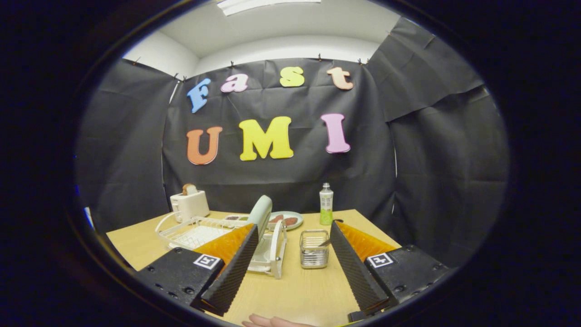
What's the range from the camera to the white toaster at pixel 189,204?
Answer: 21.6 in, roughly.
So which is further, the surface at 284,270 or the surface at 376,185?
Answer: The surface at 376,185 is the more distant one.
The surface at 266,174 or the surface at 205,210: which one is nearer the camera?
Answer: The surface at 205,210, I think.
Please tell me the depth of the surface at 255,106 as seen from the camera.
Answer: I'd estimate 35.4 in.
how far is the surface at 255,106 from the white toaster at pixel 189,204 in real life
Answer: My estimate is 31.6 in.
What is the distance between the surface at 225,244 and the surface at 205,210, measured point to point?
Answer: Approximately 29.9 in.
how far away is the surface at 225,244 from the camera in this shot
Answer: 3.7 in or so.
I want to know how far the surface at 409,109 is from the camera.
Answer: 23.8 in or so.
